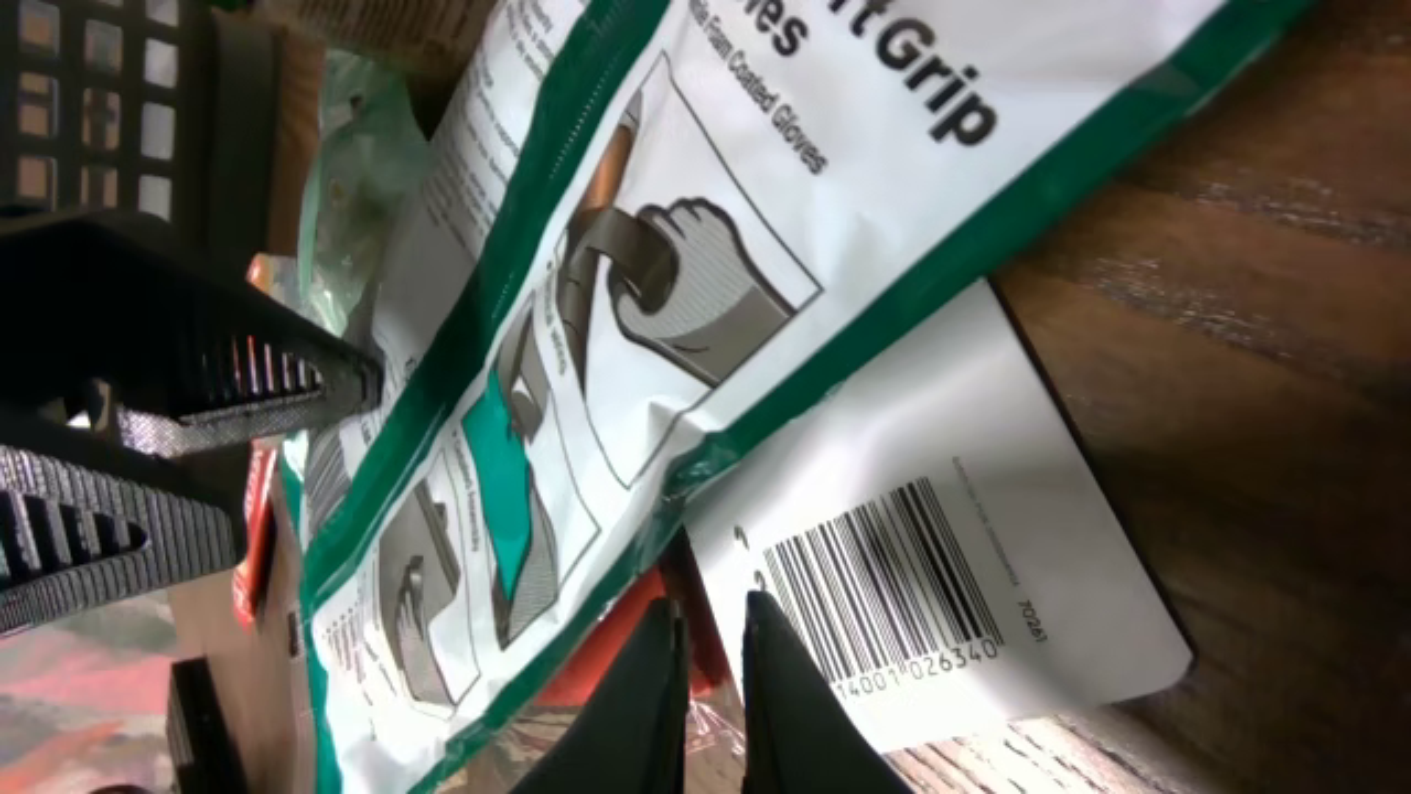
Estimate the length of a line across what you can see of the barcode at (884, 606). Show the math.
True span ~ 2.4 cm
Opposite edges: (842, 514), (908, 658)
Span in the image = sqrt((908 - 842)**2 + (658 - 514)**2) = 158 px
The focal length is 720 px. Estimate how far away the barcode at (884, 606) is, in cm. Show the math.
Distance from the camera = focal length * true span / span in the image = 720 * 2.4 / 158 = 10.9 cm
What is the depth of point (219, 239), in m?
0.394
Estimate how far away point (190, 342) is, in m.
0.178
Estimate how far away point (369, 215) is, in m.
0.222
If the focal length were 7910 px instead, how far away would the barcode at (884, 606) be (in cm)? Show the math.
Distance from the camera = focal length * true span / span in the image = 7910 * 2.4 / 158 = 120.2 cm
